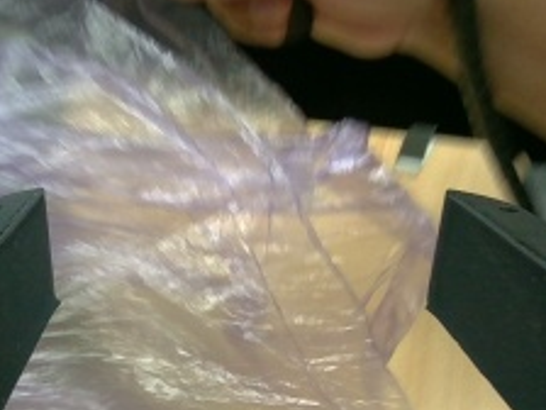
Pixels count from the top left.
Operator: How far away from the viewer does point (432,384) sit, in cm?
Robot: Somewhere near 31.4 centimetres.
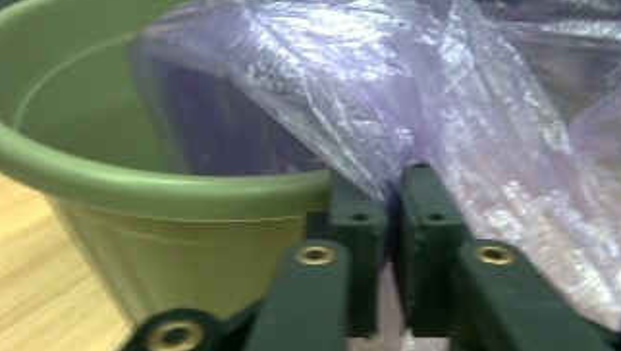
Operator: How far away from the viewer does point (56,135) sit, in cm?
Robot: Somewhere near 21.4 centimetres.
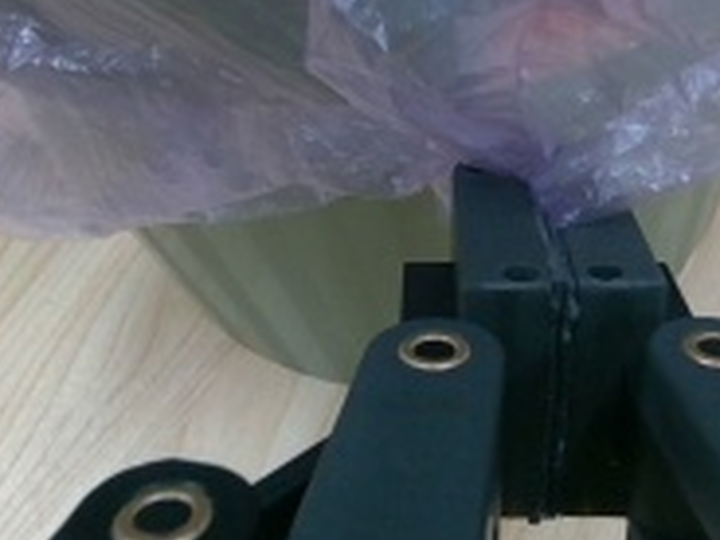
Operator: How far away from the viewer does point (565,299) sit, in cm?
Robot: Somewhere near 8.2 centimetres.
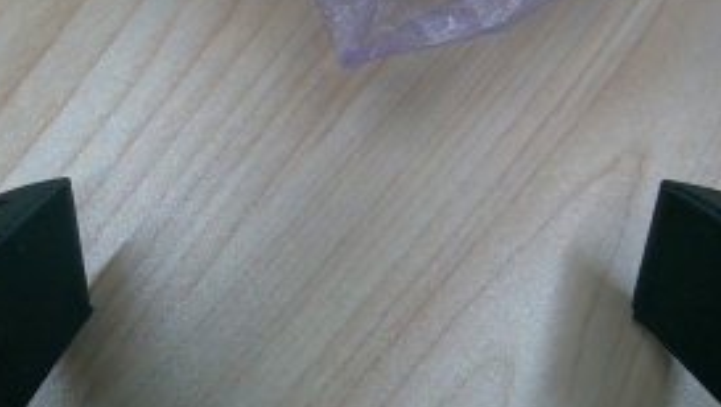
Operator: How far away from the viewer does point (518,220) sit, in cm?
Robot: Somewhere near 10.4 centimetres.
